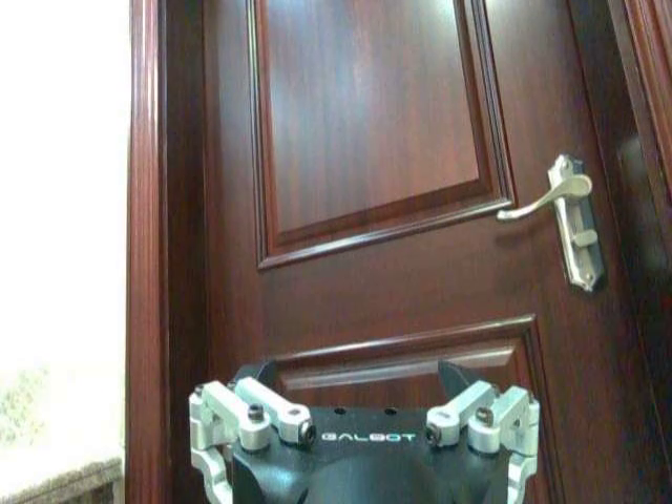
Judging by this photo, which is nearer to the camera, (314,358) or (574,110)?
(574,110)

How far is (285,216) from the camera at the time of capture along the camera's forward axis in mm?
669

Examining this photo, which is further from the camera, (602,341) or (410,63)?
(410,63)

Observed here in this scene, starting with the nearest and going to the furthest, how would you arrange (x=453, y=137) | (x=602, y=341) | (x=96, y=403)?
(x=602, y=341) → (x=453, y=137) → (x=96, y=403)

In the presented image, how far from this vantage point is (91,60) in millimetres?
746

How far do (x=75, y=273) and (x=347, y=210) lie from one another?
57.7 centimetres

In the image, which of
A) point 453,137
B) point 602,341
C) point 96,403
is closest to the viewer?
point 602,341

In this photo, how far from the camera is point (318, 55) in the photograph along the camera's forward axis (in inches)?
26.58

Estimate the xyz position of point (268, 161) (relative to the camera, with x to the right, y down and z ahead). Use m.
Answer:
(-0.152, -0.146, 0.694)

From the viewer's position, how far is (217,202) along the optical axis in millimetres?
720

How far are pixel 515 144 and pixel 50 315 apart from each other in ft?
3.06

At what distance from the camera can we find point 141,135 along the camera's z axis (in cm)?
65.4

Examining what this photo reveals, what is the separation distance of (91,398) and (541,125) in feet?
2.92

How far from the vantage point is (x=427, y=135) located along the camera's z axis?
58.5cm

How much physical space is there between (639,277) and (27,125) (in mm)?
1203

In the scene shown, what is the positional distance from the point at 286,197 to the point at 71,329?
1.589ft

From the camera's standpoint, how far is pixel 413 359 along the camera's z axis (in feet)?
1.84

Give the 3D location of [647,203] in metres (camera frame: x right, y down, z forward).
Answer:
(0.357, -0.048, 0.400)

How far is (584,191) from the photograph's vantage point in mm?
460

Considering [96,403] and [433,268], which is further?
[96,403]

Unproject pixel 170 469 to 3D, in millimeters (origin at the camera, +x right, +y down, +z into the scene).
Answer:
(-292, 270, 570)

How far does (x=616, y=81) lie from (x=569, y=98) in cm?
8.8

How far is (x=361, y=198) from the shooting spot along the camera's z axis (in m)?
0.62
